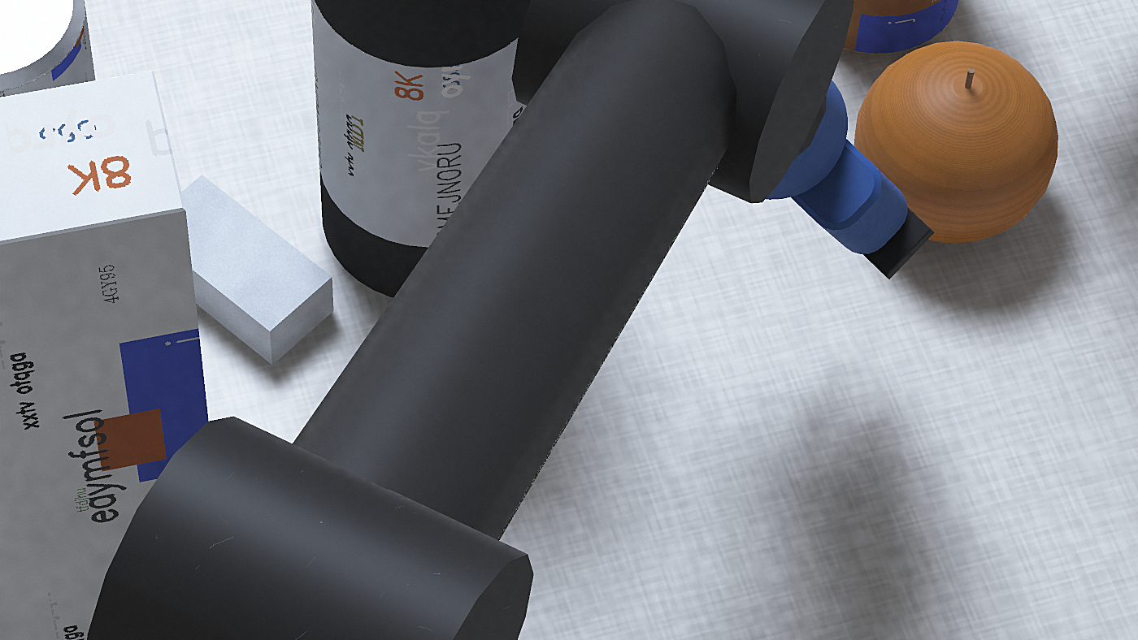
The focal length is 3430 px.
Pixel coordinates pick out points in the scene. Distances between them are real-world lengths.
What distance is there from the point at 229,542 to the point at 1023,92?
1.981 ft

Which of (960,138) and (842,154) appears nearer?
(842,154)

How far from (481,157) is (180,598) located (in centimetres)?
49.3

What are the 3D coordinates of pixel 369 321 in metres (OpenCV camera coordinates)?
(-0.079, 0.000, 1.358)

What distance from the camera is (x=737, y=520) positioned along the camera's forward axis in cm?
131.4

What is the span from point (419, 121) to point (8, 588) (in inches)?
9.13

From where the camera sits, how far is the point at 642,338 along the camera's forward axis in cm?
135.7

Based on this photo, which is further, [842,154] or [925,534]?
[925,534]

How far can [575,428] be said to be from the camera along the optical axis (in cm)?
133.4

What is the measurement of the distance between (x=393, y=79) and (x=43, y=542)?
0.712ft

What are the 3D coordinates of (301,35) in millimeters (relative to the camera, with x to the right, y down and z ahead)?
(-112, -119, 1434)

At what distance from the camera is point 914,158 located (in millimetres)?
1334

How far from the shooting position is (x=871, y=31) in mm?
1419

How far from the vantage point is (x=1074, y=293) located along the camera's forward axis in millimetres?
1375

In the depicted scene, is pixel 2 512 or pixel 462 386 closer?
pixel 462 386

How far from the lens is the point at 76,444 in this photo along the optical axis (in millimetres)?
1105

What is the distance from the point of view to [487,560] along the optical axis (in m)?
0.823

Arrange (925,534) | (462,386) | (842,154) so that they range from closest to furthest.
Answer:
1. (462,386)
2. (842,154)
3. (925,534)

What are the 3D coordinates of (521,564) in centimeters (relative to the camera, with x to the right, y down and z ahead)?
(-1.2, 6.0, 83.9)

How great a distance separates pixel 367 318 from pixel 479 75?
152 mm

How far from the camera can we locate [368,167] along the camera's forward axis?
129.5 cm

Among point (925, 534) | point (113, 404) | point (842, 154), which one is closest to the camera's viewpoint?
point (113, 404)

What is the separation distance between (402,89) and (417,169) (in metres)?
0.049
